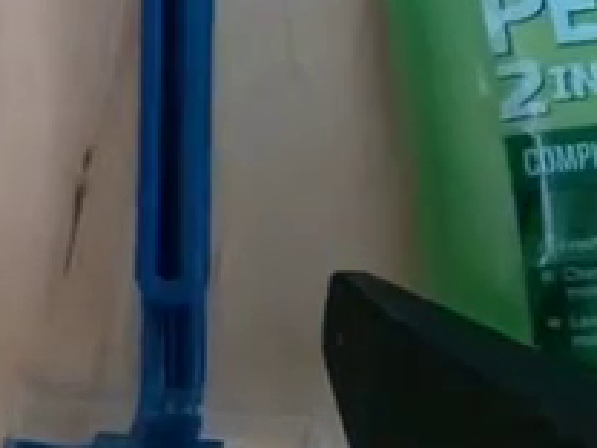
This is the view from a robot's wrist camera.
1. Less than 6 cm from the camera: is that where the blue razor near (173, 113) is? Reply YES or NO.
NO
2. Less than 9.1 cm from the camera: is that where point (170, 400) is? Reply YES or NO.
NO
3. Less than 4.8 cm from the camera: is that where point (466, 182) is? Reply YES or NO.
NO
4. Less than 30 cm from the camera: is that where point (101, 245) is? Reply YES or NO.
YES
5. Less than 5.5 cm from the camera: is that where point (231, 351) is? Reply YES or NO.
NO
